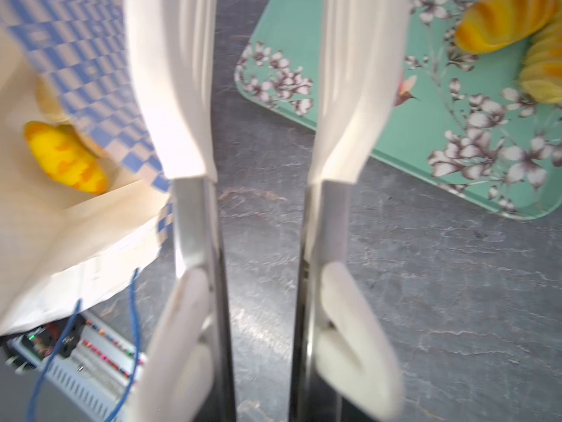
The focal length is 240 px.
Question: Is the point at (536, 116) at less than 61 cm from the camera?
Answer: Yes.

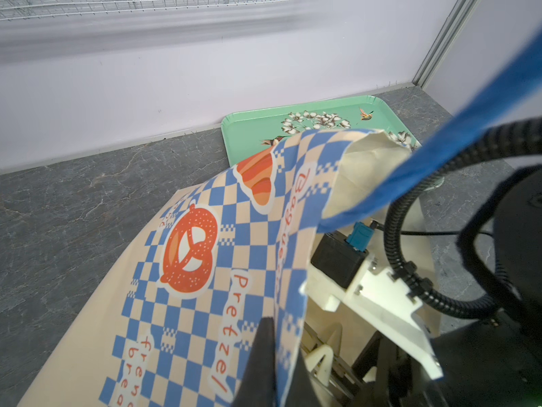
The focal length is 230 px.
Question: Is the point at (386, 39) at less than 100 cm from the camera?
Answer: Yes.

